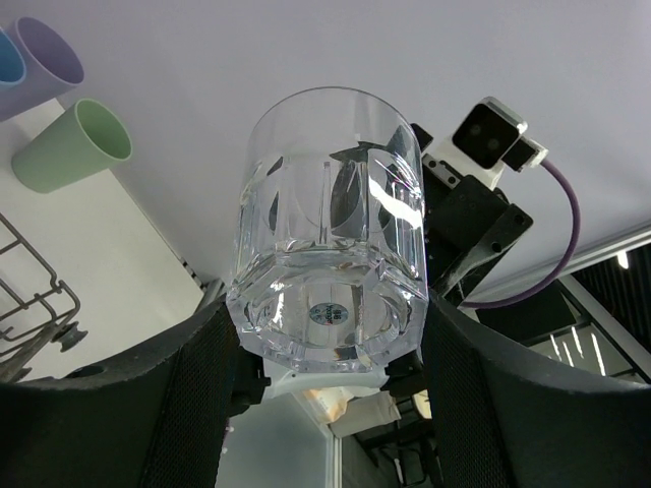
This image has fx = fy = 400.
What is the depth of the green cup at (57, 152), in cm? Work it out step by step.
True size: about 14.3 cm
Edge pixels: (15, 173), (119, 122)
Apparent size = sqrt((119 - 15)^2 + (173 - 122)^2) = 116 px
Depth = focal length * true size / apparent size = 400 * 14.3 / 116 = 49.3 cm
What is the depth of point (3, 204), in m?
0.48
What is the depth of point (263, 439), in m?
0.78
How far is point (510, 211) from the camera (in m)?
0.28
